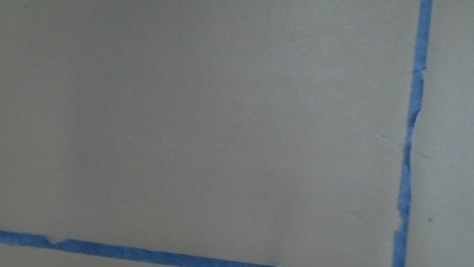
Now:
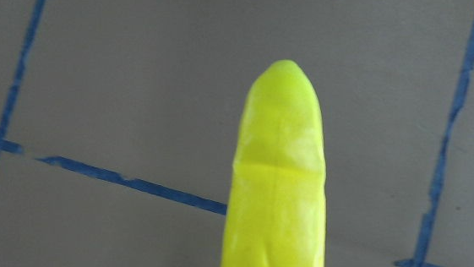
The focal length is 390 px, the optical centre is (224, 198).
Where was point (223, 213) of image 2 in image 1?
[176, 264]
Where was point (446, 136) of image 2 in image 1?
[408, 144]
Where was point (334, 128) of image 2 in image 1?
[287, 151]
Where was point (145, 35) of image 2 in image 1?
[54, 65]
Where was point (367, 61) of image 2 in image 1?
[313, 71]
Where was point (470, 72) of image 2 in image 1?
[423, 72]
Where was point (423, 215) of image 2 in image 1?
[395, 234]
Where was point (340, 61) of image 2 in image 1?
[284, 73]
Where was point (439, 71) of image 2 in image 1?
[391, 74]
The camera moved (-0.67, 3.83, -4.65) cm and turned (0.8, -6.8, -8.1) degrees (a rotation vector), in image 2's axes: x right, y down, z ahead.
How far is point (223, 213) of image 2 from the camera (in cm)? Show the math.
Match in image 1: (176, 264)
Lens distortion: small
Corrected for the turn = (176, 264) rotated by (-0.8, 6.8, 8.1) degrees = (213, 265)
Parallax in y = 265 − 213 = 52 px
Pixels from centre = 265 − 198 = 67 px
Depth = (focal length × move down − pixels from centre × move ahead) / parallax = (390 × 3.83 − 67 × (-4.65)) / 52 = (1493.7 − (-311.55)) / 52 = 1805.25 / 52 = 34.7 cm
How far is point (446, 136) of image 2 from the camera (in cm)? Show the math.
Match in image 1: (408, 144)
Lens distortion: small
Corrected for the turn = (408, 144) rotated by (-0.8, 6.8, 8.1) degrees = (474, 178)
Parallax in y = 178 − 136 = 42 px
Pixels from centre = 178 − 198 = -20 px
Depth = (focal length × move down − pixels from centre × move ahead) / parallax = (390 × 3.83 − (-20) × (-4.65)) / 42 = (1493.7 − 93) / 42 = 1400.7 / 42 = 33.4 cm
